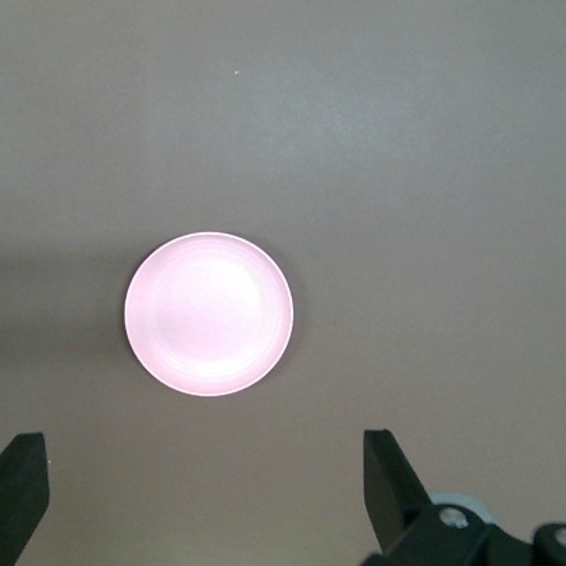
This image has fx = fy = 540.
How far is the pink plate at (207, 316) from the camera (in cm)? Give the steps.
Real span ≈ 19.6 cm
Edge pixels: (125, 314), (292, 314)
Span in the image = 292 - 125 = 167 px
Depth = focal length × real span / span in the image = 540 × 19.6 / 167 = 63.4 cm
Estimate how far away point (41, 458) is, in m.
0.146
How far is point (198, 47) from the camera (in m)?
0.613
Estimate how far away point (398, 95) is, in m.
0.627
